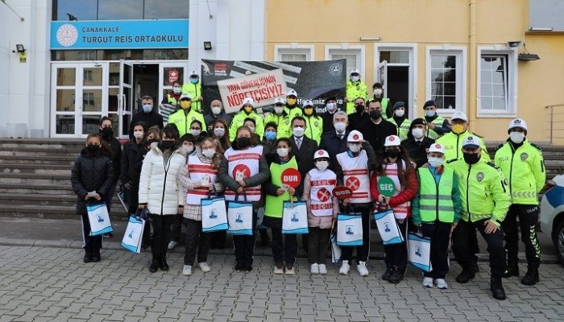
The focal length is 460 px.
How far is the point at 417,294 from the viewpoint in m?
5.70

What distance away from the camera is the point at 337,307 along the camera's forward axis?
203 inches

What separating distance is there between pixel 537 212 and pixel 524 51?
907cm

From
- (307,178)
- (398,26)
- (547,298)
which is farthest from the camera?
(398,26)

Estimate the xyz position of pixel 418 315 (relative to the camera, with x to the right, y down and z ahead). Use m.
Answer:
(1.48, 1.67, 4.98)

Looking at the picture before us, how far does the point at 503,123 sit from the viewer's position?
44.7 feet

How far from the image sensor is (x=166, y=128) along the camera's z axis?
22.2 feet

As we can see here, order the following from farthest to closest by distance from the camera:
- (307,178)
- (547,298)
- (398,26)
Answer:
(398,26) > (307,178) > (547,298)

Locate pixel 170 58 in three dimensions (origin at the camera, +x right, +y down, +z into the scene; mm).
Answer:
(-3718, -3423, 15328)

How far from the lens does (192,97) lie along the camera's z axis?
35.4ft

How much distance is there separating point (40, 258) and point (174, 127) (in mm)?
2886

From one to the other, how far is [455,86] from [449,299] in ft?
32.3

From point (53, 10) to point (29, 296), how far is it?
13.3 meters

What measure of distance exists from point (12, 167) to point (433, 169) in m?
10.3

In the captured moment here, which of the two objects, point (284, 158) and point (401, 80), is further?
point (401, 80)

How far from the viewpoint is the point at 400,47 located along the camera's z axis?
1377 cm

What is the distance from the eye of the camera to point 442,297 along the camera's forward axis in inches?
220

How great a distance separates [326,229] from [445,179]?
70.3 inches

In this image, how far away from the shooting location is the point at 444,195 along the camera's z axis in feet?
19.5

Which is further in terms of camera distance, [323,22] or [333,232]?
[323,22]

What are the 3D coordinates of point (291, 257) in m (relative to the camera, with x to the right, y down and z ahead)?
(0.13, 1.37, 6.53)

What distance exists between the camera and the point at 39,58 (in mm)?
15414

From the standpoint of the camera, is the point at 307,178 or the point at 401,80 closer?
the point at 307,178
